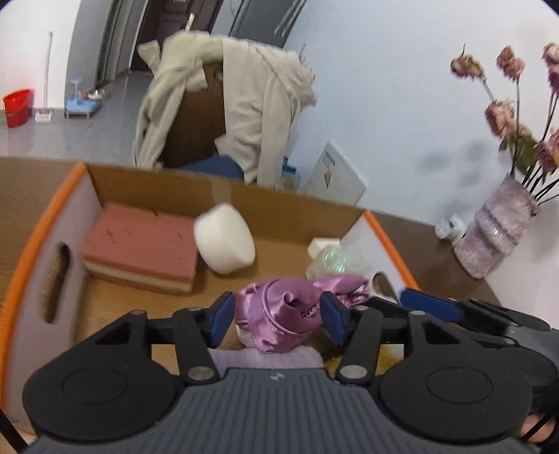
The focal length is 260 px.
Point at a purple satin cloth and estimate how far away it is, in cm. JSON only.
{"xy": [280, 311], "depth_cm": 15.0}
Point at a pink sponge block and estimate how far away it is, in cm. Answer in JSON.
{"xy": [140, 244], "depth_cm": 19.7}
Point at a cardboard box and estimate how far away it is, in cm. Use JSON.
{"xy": [224, 196], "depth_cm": 25.4}
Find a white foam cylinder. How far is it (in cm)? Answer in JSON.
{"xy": [225, 239], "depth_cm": 22.3}
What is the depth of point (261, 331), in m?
0.154
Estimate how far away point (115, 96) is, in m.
2.212
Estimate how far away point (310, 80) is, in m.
0.747
